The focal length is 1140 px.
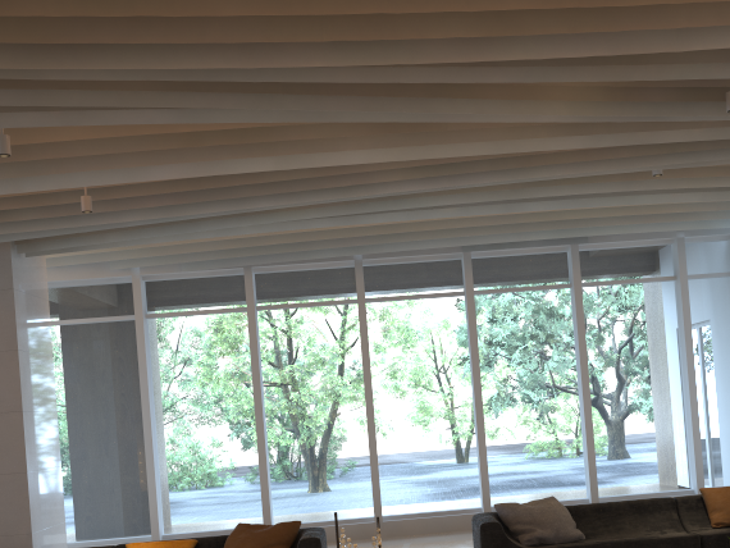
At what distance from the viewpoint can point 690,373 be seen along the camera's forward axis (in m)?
14.2

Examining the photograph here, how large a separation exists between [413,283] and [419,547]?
3.53m

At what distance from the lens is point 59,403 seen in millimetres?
14457

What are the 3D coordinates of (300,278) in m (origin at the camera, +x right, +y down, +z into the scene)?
(-0.81, 0.07, 14.61)

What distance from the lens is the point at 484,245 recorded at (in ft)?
47.1

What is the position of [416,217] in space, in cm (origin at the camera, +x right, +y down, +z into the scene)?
(53, -57, 1168)

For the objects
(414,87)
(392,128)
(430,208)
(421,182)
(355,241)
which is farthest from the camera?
(355,241)

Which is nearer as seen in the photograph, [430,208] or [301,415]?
[430,208]

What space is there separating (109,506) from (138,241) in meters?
4.02

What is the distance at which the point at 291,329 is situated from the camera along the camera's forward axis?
14539 millimetres

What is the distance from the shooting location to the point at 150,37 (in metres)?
6.12

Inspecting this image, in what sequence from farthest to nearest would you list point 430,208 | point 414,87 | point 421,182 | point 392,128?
1. point 430,208
2. point 421,182
3. point 392,128
4. point 414,87

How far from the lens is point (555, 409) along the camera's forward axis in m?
14.4

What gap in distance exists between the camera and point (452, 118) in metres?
7.79

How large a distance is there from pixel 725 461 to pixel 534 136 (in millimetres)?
7316

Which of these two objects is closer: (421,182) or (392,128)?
(392,128)

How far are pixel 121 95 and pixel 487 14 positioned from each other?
2.22 metres

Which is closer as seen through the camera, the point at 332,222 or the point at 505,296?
the point at 332,222

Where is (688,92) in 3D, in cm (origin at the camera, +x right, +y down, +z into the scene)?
(226, -127, 796)

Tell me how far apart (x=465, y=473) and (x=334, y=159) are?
6552 millimetres

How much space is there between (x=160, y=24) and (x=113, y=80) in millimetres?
483

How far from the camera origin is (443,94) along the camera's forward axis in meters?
7.49

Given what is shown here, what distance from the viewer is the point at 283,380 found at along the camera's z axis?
1446 cm
